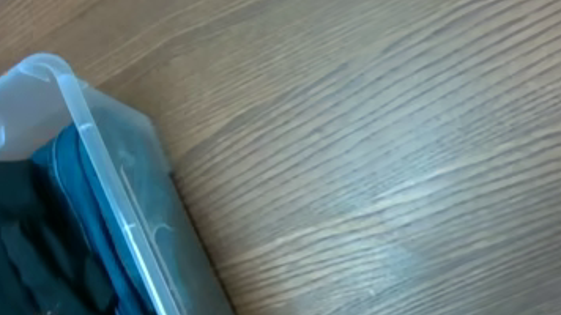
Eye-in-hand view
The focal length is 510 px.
**Question:** dist pixel (408, 241) to pixel (148, 172)?
(A) 12.7 centimeters (B) 22.8 centimeters
**Answer:** (B) 22.8 centimeters

**Question:** Is pixel (85, 51) farther from the camera than pixel (509, 196), or is it the other way around?
(A) pixel (509, 196) (B) pixel (85, 51)
**Answer:** (B) pixel (85, 51)

**Question:** please estimate depth for pixel (454, 126)
(A) 41.9 centimeters (B) 63.0 centimeters
**Answer:** (A) 41.9 centimeters

**Question:** Judging from the image, how far is pixel (509, 196) from pixel (454, 126)?
(A) 7.1 centimeters (B) 15.5 centimeters
**Answer:** (A) 7.1 centimeters

